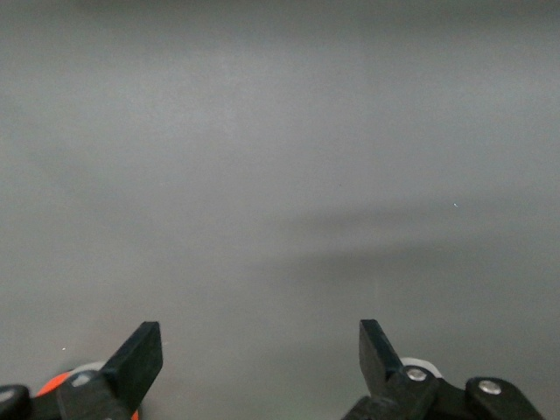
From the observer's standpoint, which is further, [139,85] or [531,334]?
[531,334]

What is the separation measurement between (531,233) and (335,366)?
0.40m

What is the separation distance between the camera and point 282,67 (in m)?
0.51

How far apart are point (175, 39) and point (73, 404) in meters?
0.52

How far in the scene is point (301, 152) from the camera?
53.3 cm

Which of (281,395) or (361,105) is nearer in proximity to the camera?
(361,105)

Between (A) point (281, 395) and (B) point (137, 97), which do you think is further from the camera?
(A) point (281, 395)

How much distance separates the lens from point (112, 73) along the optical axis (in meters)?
0.51

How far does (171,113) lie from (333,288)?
0.39 meters

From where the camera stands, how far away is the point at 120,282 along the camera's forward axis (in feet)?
1.90

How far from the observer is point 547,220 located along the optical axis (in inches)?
21.84

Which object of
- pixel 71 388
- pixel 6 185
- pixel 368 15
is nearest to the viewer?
pixel 71 388

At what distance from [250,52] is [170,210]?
0.905ft

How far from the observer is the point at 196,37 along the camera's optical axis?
1.633 ft

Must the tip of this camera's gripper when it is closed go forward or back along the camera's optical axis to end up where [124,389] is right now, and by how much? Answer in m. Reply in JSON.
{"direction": "back", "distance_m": 0.046}

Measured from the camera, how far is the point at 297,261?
570mm

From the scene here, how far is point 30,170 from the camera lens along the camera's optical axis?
0.54 m

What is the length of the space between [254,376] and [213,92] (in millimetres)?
496

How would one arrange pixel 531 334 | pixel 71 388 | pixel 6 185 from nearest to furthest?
pixel 71 388 < pixel 6 185 < pixel 531 334

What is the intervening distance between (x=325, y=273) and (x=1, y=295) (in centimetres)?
56.0

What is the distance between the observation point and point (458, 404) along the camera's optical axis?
9.8cm

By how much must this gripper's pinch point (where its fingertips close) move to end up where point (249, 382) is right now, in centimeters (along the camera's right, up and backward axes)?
(-5.0, -24.8, -45.5)

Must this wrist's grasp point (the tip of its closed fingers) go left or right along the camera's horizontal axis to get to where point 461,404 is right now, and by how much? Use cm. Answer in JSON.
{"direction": "right", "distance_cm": 6.3}

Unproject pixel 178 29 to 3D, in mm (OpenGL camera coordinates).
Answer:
(-153, 272, -495)

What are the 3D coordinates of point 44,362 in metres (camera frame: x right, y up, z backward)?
(-0.433, -0.271, -0.611)

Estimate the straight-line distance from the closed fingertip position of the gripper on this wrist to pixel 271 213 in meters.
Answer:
0.39

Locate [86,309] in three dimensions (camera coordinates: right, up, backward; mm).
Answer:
(-344, -167, -589)
